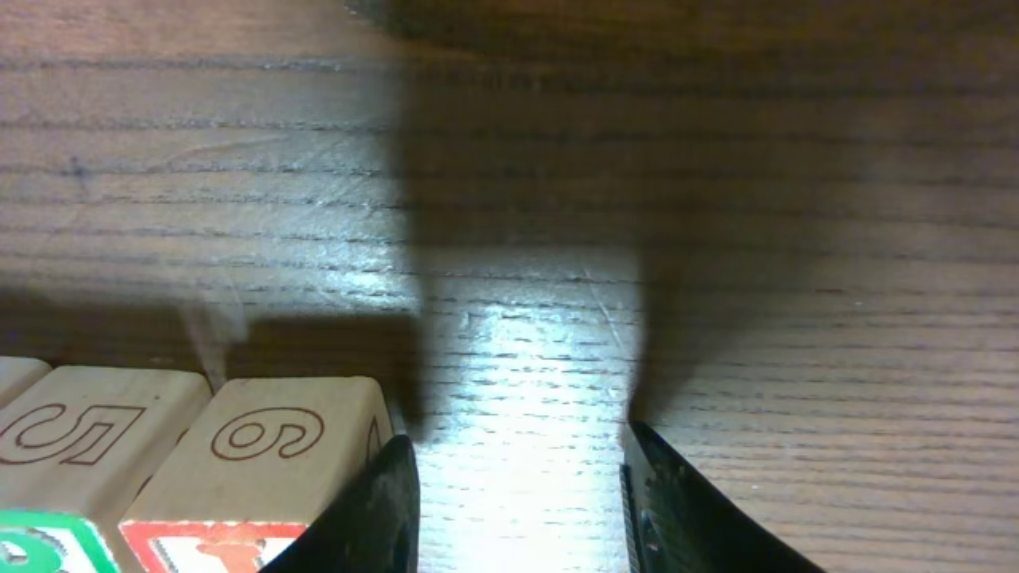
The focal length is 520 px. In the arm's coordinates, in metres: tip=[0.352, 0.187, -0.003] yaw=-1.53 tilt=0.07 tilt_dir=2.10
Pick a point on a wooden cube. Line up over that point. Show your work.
Wooden cube: pixel (23, 371)
Where the gripper would land: (505, 447)
Gap right in the image ≈ -0.089 m
Gap up in the image ≈ 0.017 m
Image right, in the arm's axes = (cos(yaw), sin(yaw)) = (cos(-1.53), sin(-1.53)) = (0.041, -0.999)
Image up, in the arm's axes = (-sin(yaw), cos(yaw)) = (0.999, 0.041)
Move = gap right · image right + gap up · image up = -0.089 · (0.041, -0.999) + 0.017 · (0.999, 0.041) = (0.013, 0.090) m
New position = tip + move = (0.352, 0.187) + (0.013, 0.090) = (0.365, 0.277) m
Length of the move = √(0.013² + 0.090²) = 0.091 m
Already lined up (within 0.02 m)? 0.091 ≥ 0.02, so no
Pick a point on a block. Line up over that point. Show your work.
Block: pixel (284, 436)
Where the gripper would land: (505, 447)
Gap right in the image ≈ -0.035 m
Gap up in the image ≈ 0.014 m
Image right, in the arm's axes = (cos(yaw), sin(yaw)) = (cos(-1.53), sin(-1.53)) = (0.041, -0.999)
Image up, in the arm's axes = (-sin(yaw), cos(yaw)) = (0.999, 0.041)
Move = gap right · image right + gap up · image up = -0.035 · (0.041, -0.999) + 0.014 · (0.999, 0.041) = (0.013, 0.036) m
New position = tip + move = (0.352, 0.187) + (0.013, 0.036) = (0.365, 0.223) m
Length of the move = √(0.013² + 0.036²) = 0.038 m
Already lined up (within 0.02 m)? 0.038 ≥ 0.02, so no
